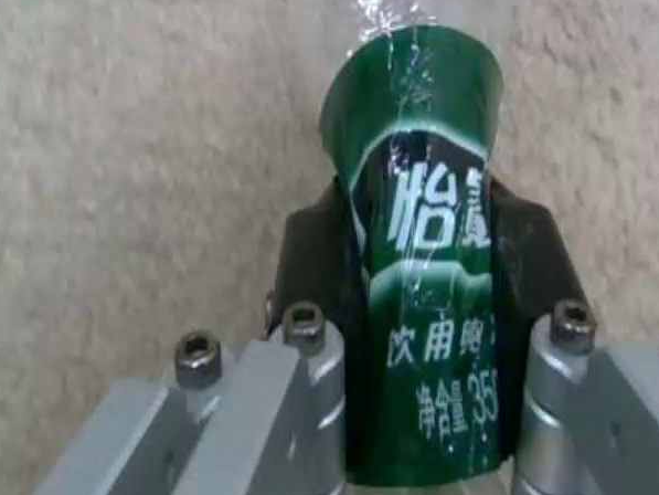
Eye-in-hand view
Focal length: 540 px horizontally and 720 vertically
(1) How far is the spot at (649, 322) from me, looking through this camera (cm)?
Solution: 14.7 cm
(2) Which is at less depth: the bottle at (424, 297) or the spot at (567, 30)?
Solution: The bottle at (424, 297)
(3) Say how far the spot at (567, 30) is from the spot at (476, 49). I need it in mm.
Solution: 76 mm
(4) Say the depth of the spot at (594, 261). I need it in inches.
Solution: 5.9 in
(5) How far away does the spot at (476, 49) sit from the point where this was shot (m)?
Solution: 0.108 m
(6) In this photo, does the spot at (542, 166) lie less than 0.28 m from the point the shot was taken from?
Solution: Yes
